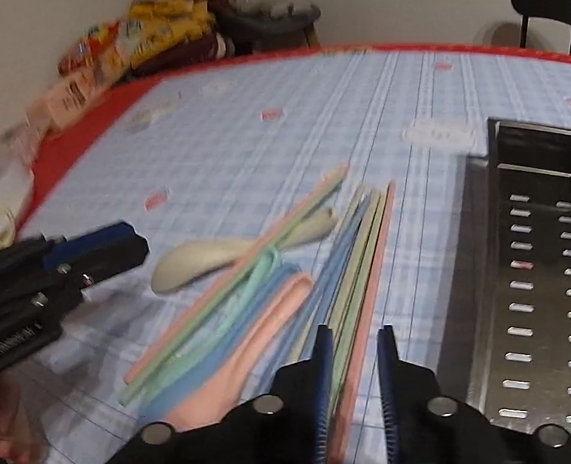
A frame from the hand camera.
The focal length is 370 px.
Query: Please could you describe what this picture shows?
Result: A group of pastel-coloured chopsticks and spoon-like utensils lies on a light patterned cloth with a red border, next to a black slotted item, with dark gripper parts in the foreground.
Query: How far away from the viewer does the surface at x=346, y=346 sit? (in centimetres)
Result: 19.0cm from the camera.
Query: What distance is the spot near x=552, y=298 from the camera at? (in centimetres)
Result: Roughly 17.1cm from the viewpoint.
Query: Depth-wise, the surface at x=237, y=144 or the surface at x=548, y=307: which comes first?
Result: The nearer one is the surface at x=548, y=307.
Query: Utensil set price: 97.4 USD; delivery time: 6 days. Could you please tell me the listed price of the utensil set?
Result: 97.4 USD
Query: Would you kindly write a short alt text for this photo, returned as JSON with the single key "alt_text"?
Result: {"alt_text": "Pastel chopsticks and spoons lying on a patterned cloth beside a black slotted rack, seen from a gripper camera"}
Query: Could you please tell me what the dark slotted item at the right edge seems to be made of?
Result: It seems to be made of black plastic.
